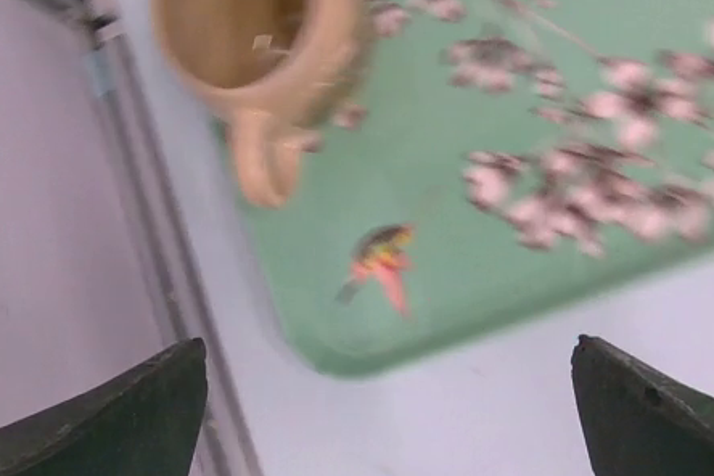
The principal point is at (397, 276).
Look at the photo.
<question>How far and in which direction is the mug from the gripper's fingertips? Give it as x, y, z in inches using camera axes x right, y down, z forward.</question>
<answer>-2.9, -6.2, 7.6</answer>
